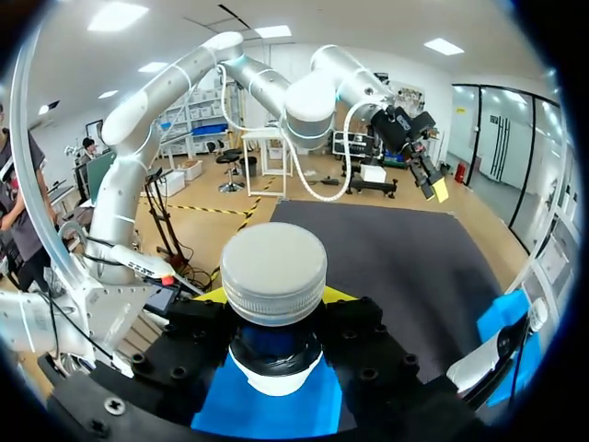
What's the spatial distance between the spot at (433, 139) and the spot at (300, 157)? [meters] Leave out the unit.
3.21

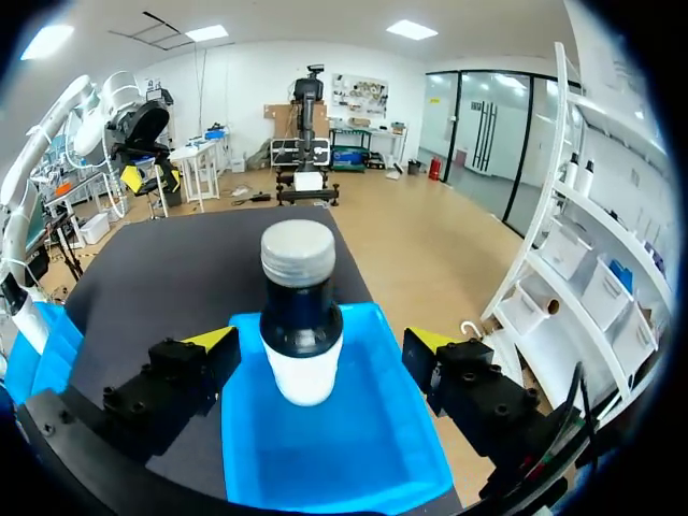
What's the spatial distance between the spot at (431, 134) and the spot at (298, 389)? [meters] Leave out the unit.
4.90

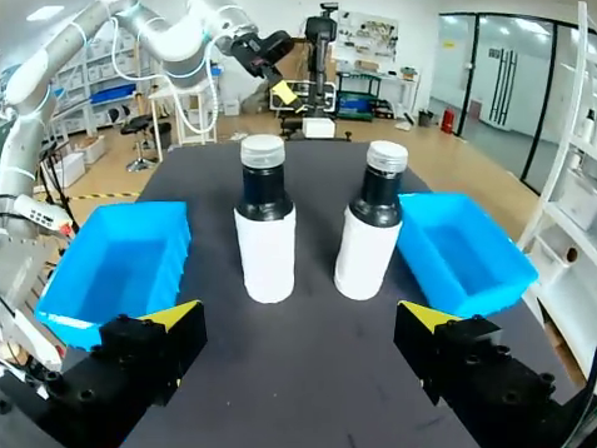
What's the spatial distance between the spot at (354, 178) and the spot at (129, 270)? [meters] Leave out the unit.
0.51

